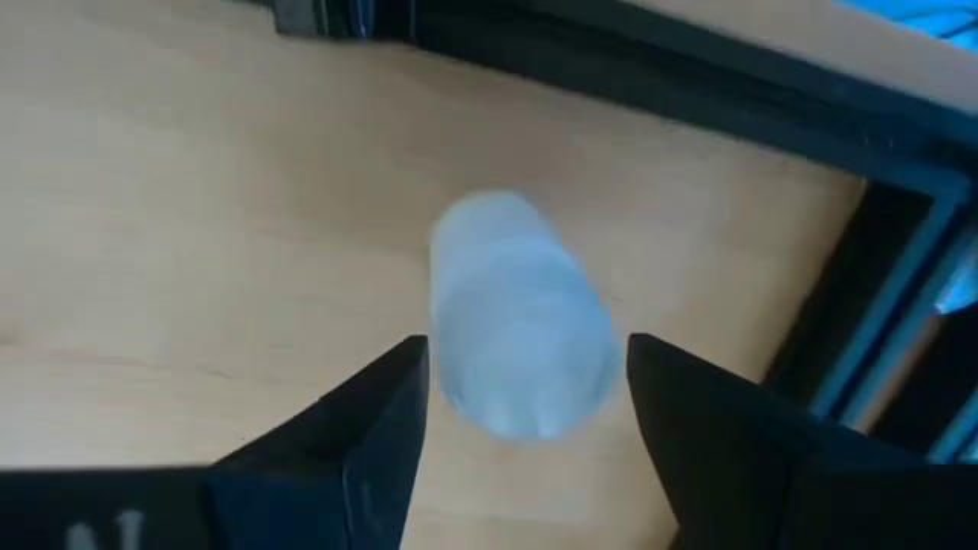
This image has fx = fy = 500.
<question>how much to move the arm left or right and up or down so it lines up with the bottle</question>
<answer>0.4 cm to the left, then 1.5 cm up</answer>
